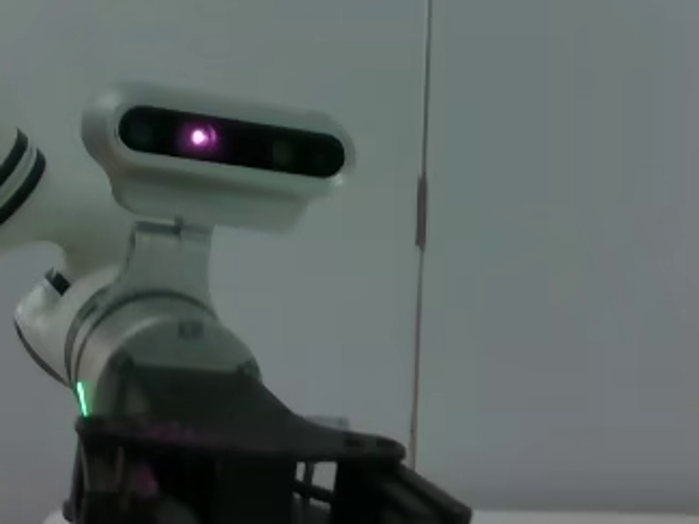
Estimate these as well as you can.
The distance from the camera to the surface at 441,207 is 78.1 cm.
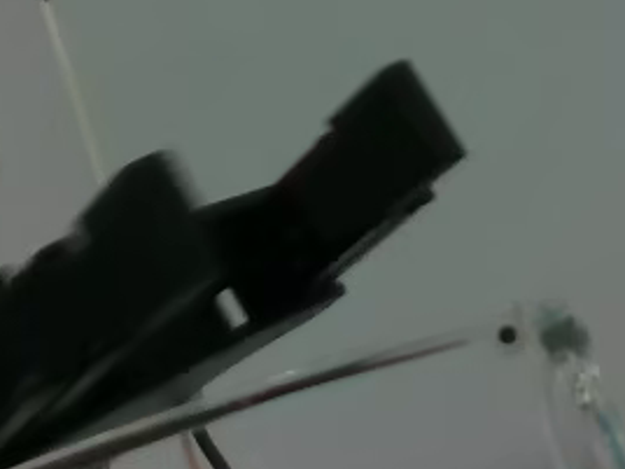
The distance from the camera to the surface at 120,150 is 69.0 cm.
